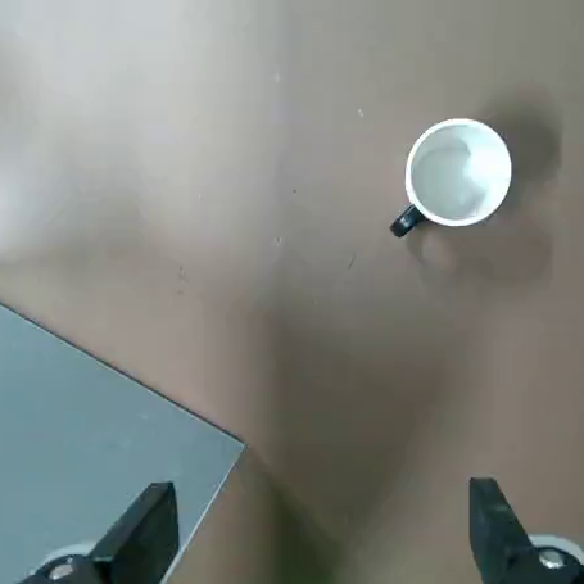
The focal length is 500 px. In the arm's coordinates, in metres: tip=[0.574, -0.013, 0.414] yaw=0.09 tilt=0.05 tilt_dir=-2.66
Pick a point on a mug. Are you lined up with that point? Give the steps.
Mug: pixel (460, 175)
Where the gripper would land: (365, 309)
Error right in the image ≈ 0.100 m
Error up in the image ≈ 0.146 m
Image right, in the arm's axes = (cos(yaw), sin(yaw)) = (cos(0.09), sin(0.09)) = (0.996, 0.090)
Image up, in the arm's axes = (-sin(yaw), cos(yaw)) = (-0.090, 0.996)
Move = error right × image right + error up × image up = 0.100 × (0.996, 0.090) + 0.146 × (-0.090, 0.996) = (0.086, 0.154) m
Goal = tip + move = (0.574, -0.013) + (0.086, 0.154) = (0.660, 0.141) m
Distance to move = √(0.086² + 0.154²) = 0.176 m
Lined up (within 0.02 m)? 0.176 ≥ 0.02, so no
